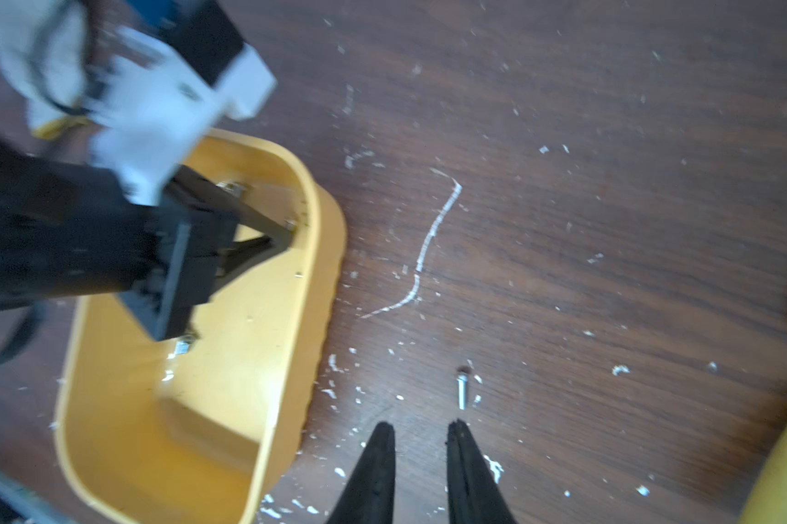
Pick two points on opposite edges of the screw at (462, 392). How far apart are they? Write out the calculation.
True size ≈ 2.5 cm
Edge pixels: (462, 373), (462, 409)
Apparent size = 409 − 373 = 36 px
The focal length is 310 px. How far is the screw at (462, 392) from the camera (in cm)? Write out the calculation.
Depth = focal length × true size ÷ apparent size = 310 × 2.5 ÷ 36 = 21.5 cm
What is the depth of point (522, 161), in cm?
22.1
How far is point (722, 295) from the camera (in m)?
0.195
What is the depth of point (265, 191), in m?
0.259
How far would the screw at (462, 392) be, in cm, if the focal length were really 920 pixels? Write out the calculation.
Depth = focal length × true size ÷ apparent size = 920 × 2.5 ÷ 36 = 63.9 cm
